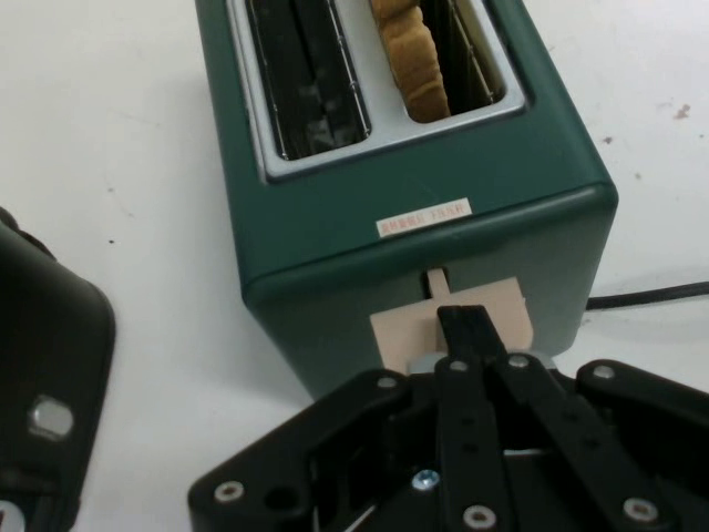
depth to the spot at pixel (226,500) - 4.2 inches.
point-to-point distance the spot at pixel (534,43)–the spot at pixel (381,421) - 6.7 inches.
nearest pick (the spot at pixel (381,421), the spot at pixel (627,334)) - The spot at pixel (381,421).
